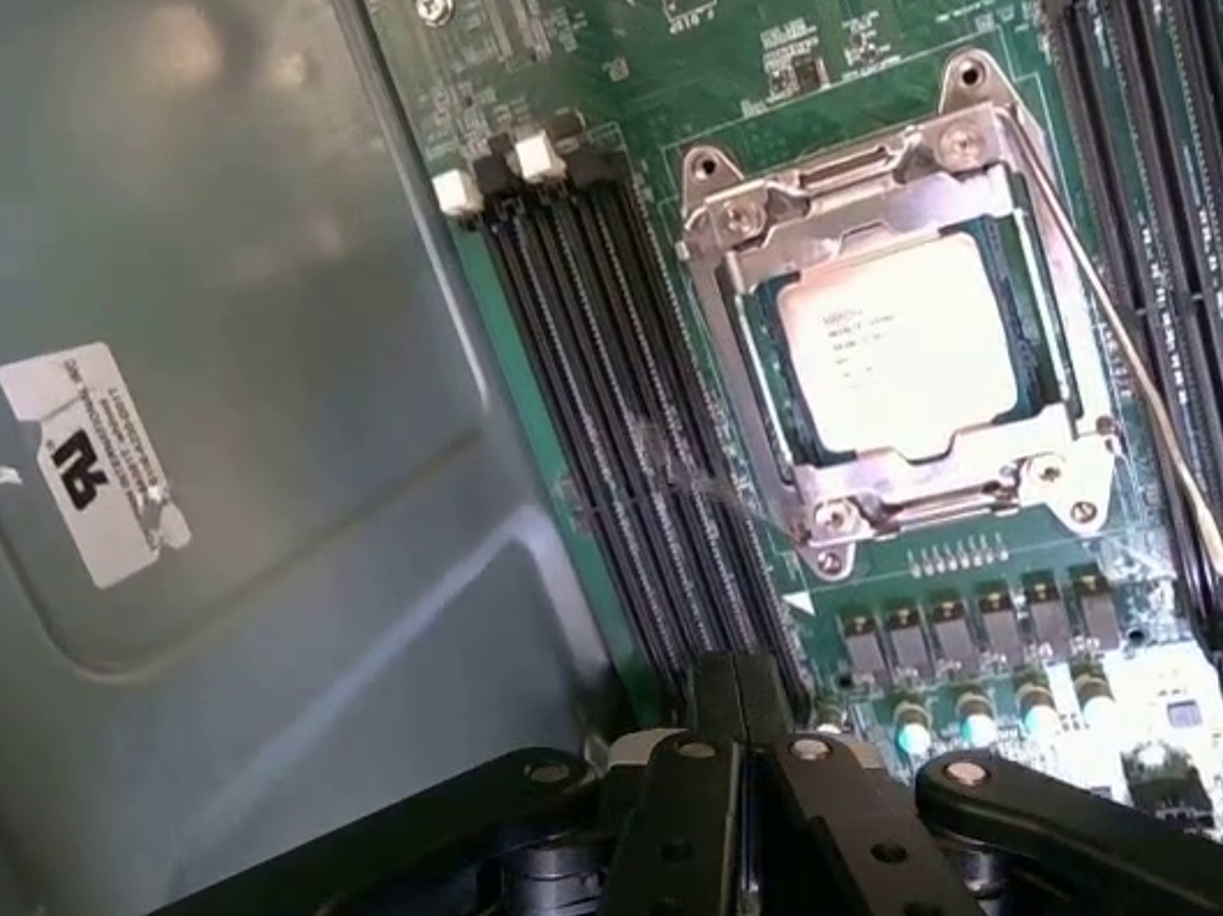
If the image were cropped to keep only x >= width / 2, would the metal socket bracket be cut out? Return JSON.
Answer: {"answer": "no"}
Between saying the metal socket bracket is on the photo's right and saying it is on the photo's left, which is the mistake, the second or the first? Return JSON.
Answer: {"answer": "the second"}
